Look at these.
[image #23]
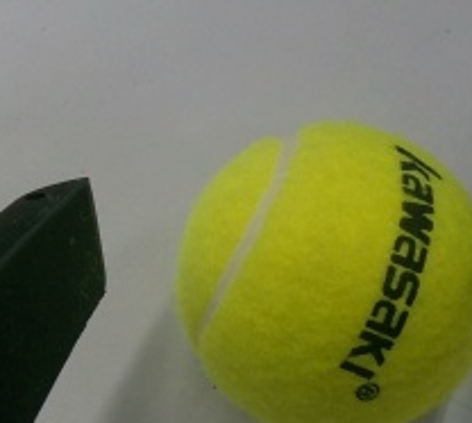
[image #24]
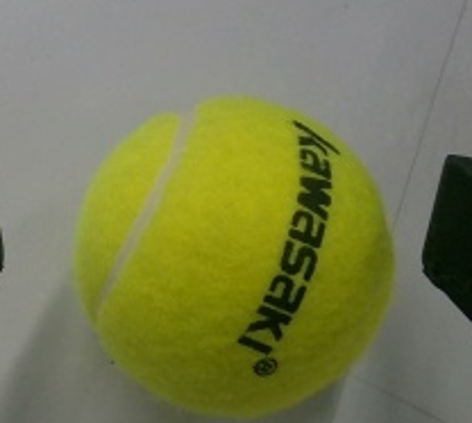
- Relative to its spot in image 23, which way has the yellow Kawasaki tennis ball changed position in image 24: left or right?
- Left
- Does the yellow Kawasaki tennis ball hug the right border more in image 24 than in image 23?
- No
